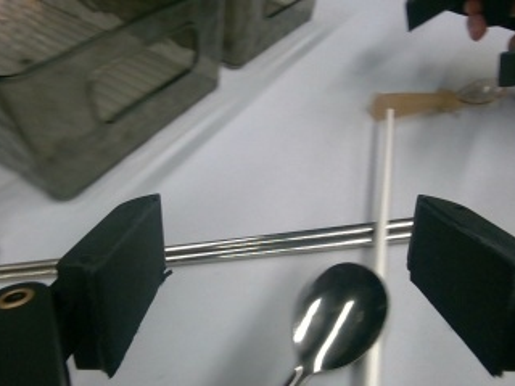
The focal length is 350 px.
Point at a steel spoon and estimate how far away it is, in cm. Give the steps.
Pixel: (341, 309)
Edges: (296, 321), (378, 332)
Apparent size = √((378 − 296)² + (332 − 321)²) = 83 px
Actual size ≈ 3.7 cm
Depth = focal length × actual size ÷ apparent size = 350 × 3.7 ÷ 83 = 15.6 cm
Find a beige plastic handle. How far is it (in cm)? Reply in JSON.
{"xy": [407, 103], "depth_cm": 27.1}
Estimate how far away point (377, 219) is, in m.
0.21
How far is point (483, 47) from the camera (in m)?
0.38
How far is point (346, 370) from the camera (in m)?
0.15
